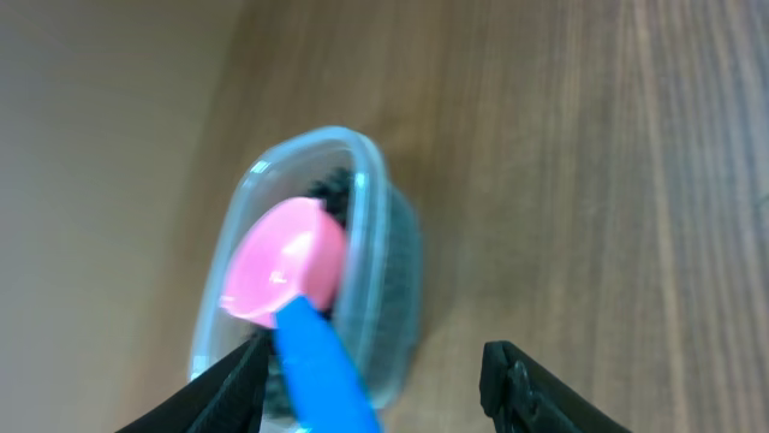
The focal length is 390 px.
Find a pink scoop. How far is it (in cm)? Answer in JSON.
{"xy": [308, 236], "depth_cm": 20.3}
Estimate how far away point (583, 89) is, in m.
0.208
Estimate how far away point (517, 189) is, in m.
0.213
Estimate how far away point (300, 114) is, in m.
0.389
